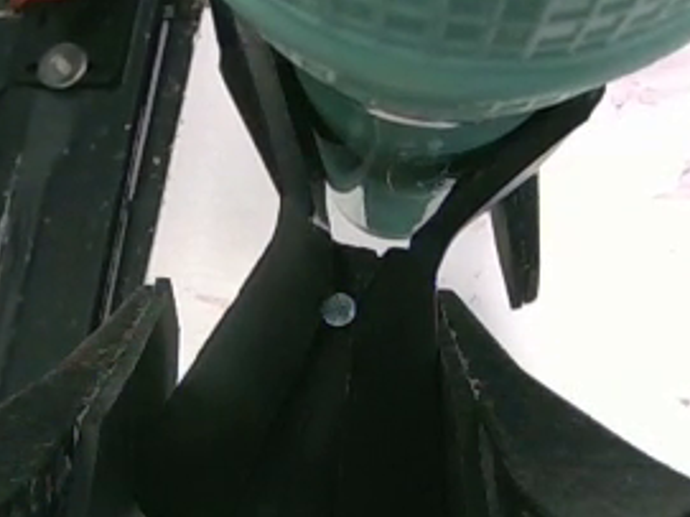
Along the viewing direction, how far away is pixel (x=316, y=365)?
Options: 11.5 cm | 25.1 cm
11.5 cm
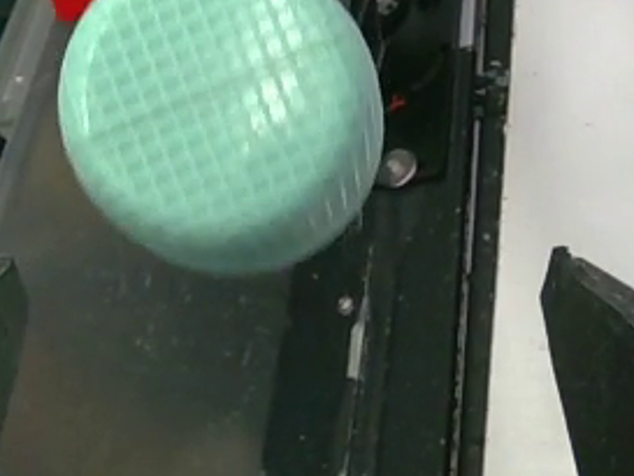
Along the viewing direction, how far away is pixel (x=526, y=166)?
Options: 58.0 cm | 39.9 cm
58.0 cm
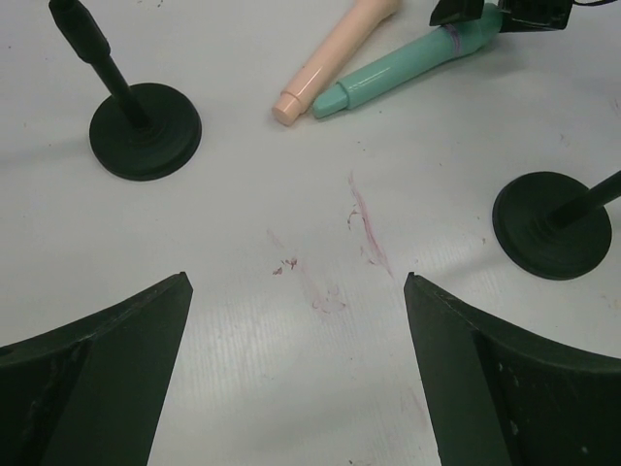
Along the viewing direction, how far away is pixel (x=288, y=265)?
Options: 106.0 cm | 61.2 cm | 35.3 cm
35.3 cm
